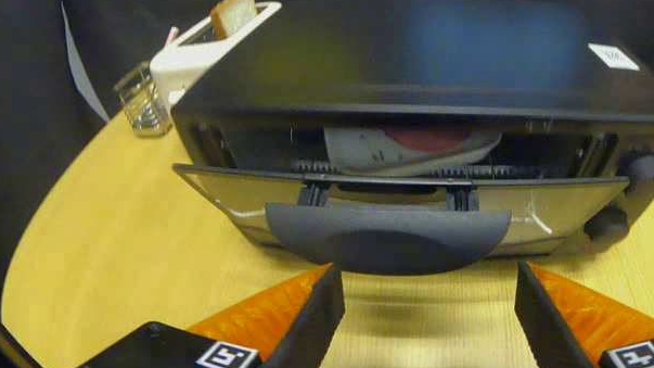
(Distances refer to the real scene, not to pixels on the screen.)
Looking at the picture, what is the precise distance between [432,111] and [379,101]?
0.028 meters

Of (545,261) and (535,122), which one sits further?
(545,261)

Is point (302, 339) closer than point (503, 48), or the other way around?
point (302, 339)

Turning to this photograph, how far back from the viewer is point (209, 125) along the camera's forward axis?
0.656 ft

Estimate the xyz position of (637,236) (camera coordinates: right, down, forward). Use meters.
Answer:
(0.288, 0.076, 0.237)

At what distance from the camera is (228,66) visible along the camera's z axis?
0.750 feet

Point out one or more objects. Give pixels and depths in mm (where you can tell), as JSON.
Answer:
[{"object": "black toaster oven", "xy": [428, 56]}, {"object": "clear glass", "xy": [141, 99]}, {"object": "bread slice", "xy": [236, 10], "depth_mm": 377}, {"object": "wooden table", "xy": [103, 241]}, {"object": "dark curved handle", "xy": [388, 238]}]

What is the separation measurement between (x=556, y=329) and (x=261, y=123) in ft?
0.564

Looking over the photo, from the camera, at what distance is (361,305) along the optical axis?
0.260m

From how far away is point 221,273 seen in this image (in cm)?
30.3

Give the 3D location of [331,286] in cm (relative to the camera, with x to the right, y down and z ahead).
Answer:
(-0.1, 5.0, 14.4)

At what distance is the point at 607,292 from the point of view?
207 mm

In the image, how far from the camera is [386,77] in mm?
186

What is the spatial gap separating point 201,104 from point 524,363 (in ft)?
0.936

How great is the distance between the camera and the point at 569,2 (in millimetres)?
447

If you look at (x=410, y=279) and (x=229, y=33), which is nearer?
(x=410, y=279)

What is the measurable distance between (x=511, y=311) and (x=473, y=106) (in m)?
0.186

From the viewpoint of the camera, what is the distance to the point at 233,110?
0.188 m
